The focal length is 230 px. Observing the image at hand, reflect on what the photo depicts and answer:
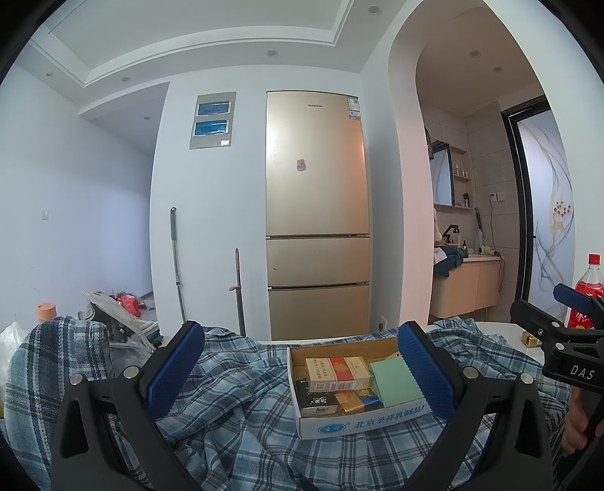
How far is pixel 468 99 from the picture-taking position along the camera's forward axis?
1.411 meters

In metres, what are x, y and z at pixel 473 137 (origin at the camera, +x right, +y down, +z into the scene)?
(1.782, -1.221, 1.683)

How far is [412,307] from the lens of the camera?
1.313 meters

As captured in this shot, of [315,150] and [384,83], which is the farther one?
[384,83]

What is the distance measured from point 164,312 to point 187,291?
286 mm

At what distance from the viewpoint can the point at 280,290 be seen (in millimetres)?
1123

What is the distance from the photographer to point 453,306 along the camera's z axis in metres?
1.349

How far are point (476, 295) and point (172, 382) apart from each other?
1.910 meters

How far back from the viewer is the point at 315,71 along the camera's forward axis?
155.3 centimetres

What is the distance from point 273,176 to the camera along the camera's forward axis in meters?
1.081

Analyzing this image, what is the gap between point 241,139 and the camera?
152.7cm

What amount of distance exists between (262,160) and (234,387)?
1560 mm

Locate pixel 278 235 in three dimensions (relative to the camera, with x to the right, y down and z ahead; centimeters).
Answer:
(-11.3, -9.5, 110.8)

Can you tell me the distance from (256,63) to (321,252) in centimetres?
173.7

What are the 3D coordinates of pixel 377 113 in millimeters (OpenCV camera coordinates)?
(561, -1047, 1423)

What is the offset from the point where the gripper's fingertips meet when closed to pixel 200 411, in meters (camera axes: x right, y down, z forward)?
(-0.125, 0.158, 0.088)

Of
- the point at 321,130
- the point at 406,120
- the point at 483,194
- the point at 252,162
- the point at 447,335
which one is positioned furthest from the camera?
the point at 483,194

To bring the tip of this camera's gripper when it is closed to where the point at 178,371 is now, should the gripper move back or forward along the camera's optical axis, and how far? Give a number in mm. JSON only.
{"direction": "back", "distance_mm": 59}

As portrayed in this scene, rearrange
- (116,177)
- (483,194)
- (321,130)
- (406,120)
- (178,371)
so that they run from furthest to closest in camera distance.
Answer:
1. (116,177)
2. (483,194)
3. (406,120)
4. (321,130)
5. (178,371)

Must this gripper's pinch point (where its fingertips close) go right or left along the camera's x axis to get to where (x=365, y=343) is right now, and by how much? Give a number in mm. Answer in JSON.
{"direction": "right", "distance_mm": 118}

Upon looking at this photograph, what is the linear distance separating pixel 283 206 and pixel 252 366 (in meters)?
0.842

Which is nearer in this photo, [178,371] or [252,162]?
[178,371]

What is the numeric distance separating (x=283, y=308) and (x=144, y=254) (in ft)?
10.023

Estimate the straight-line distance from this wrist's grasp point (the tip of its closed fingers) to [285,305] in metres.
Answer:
1.028

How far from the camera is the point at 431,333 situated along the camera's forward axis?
0.423 metres

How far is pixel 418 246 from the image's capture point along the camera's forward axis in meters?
1.283

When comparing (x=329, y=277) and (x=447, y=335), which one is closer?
(x=447, y=335)
